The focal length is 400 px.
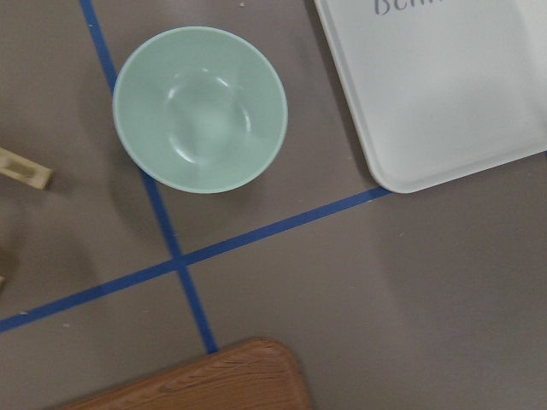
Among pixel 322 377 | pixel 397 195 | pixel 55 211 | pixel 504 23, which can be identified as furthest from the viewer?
pixel 504 23

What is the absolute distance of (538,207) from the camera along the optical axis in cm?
40.9

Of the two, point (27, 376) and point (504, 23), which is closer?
point (27, 376)

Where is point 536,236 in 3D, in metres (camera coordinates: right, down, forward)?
(0.270, 0.030, 0.406)

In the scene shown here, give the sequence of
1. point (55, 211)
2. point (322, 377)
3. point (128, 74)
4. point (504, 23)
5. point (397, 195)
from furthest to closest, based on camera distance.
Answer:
point (504, 23) > point (397, 195) > point (322, 377) > point (55, 211) > point (128, 74)

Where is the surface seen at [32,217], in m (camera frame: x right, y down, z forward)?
(-0.207, 0.009, 0.341)

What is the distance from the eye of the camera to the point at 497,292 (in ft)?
1.30

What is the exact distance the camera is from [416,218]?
39.0 centimetres

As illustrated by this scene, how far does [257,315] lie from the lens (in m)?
0.36

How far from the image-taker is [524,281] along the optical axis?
0.40 meters

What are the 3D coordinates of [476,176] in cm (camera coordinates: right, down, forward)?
(20.6, -3.1, 40.2)

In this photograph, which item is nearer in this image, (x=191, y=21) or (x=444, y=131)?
(x=191, y=21)

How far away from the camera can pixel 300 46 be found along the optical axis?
0.38 m

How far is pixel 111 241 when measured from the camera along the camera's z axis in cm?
34.9

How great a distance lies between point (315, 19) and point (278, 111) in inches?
5.03

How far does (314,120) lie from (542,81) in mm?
255

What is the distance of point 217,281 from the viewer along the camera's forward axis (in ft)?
1.18

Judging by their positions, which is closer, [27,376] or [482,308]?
[27,376]

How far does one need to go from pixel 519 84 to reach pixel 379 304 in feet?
0.90

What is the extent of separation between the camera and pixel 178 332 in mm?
351

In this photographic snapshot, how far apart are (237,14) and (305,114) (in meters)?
0.12

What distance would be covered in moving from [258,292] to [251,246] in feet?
0.14

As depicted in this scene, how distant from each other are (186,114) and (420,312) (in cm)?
28.7
